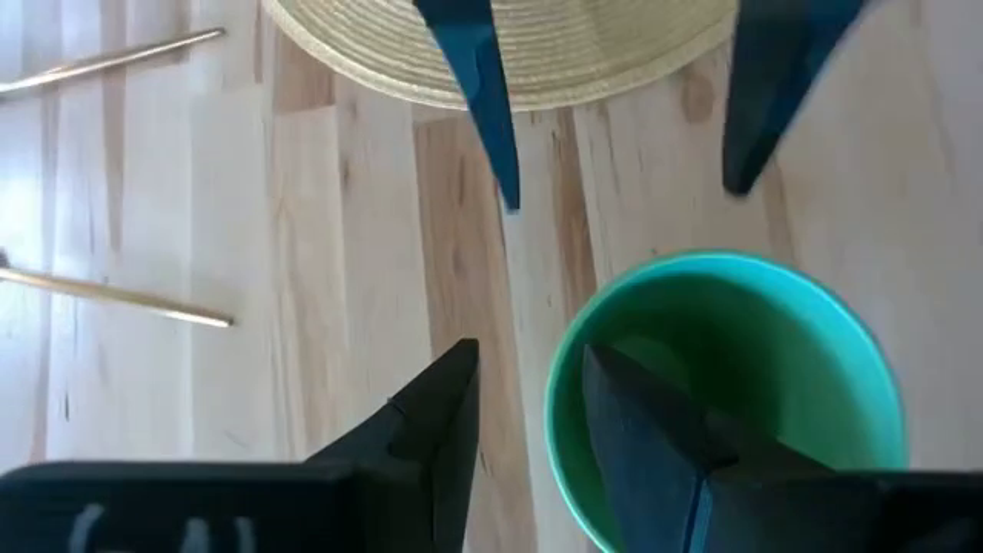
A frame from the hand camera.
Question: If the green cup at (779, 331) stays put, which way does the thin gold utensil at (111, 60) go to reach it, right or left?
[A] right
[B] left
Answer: [A] right

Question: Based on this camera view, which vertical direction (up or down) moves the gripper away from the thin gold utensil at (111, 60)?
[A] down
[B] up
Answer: [A] down

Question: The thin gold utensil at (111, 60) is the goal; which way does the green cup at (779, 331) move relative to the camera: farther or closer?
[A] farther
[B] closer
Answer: [A] farther

